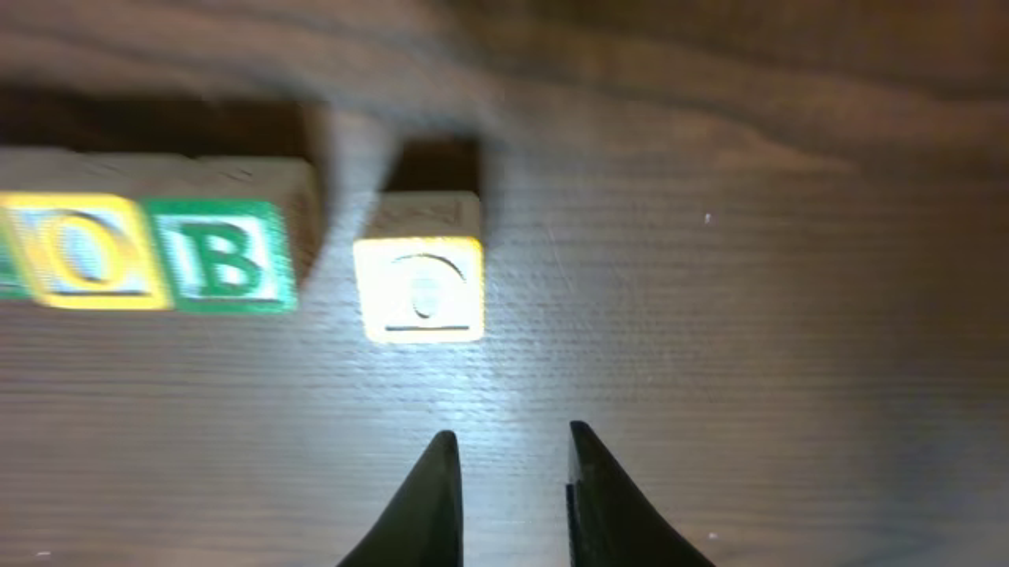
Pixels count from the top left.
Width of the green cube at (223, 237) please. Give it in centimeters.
Probably around 2.9 centimeters.
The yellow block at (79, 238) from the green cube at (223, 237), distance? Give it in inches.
My estimate is 1.3 inches.
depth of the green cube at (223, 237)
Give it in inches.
Estimated at 4.6 inches.
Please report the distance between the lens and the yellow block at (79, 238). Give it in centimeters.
The depth is 11.5 centimeters.
